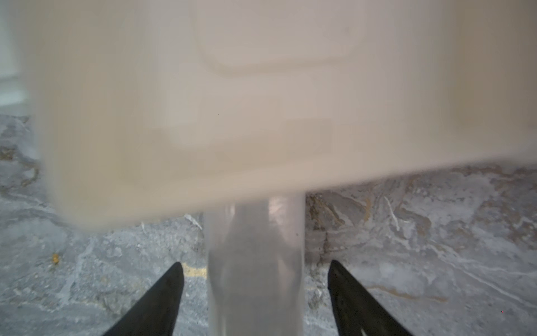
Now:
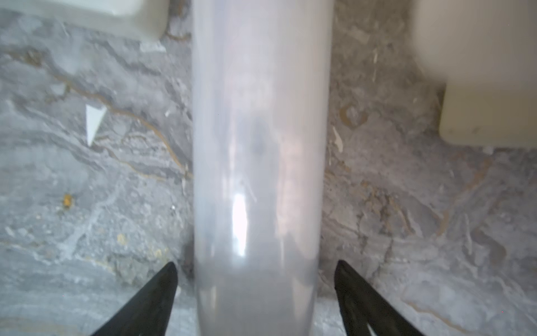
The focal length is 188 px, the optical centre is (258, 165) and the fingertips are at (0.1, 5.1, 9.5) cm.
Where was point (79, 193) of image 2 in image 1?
[63, 251]
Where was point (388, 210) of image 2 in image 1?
[316, 208]
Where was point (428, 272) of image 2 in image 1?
[365, 253]
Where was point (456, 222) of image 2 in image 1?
[379, 205]
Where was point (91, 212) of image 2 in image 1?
[76, 264]
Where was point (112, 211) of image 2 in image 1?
[91, 259]
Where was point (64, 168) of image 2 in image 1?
[47, 233]
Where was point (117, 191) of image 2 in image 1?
[92, 242]
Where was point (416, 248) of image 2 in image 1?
[350, 235]
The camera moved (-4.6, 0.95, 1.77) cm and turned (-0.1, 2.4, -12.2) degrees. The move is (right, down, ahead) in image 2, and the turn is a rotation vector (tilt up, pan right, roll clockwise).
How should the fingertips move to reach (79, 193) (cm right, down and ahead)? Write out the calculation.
In image 1: (63, 251)
Lens distortion: small
With the camera's turn undone = (63, 251) rotated by (0.1, -2.4, 12.2) degrees = (31, 209)
Parallax in x = 31 - 79 = -48 px
Pixels from centre = 31 - 258 = -227 px
Depth = (focal length · move right - pixels from centre · move ahead) / parallax = (188 · (-4.6) - (-227) · 1.77) / (-48) = (-864.8 - (-401.79)) / (-48) = -463.01 / (-48) = 9.6 cm
Right of the camera = (x - centre x) · depth / focal length = (79 - 258) · 9.6 / 188 = -9.1 cm
Down from the camera = (y - centre y) · depth / focal length = (193 - 165) · 9.6 / 188 = 1.4 cm
From the fingertips = (right, down, depth) - fingertips = (-9.1, 1.4, 9.6) - (0.1, 5.1, 9.5) = (-9.2, -3.7, 0.1) cm
Between the fingers? no
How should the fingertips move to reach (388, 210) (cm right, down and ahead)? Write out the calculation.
In image 1: (316, 208)
Lens distortion: small
With the camera's turn undone = (316, 208) rotated by (0.1, -2.4, 12.2) degrees = (297, 218)
Parallax in x = 297 - 388 = -91 px
Pixels from centre = 297 - 258 = 39 px
Depth = (focal length · move right - pixels from centre · move ahead) / parallax = (188 · (-4.6) - 39 · 1.77) / (-91) = (-864.8 - 69.03) / (-91) = -933.83 / (-91) = 10.3 cm
Right of the camera ≈ 7.2 cm
Down from the camera ≈ 2.3 cm
From the fingertips = (right, down, depth) - fingertips = (7.2, 2.3, 10.3) - (0.1, 5.1, 9.5) = (7.1, -2.8, 0.8) cm
Between the fingers? no
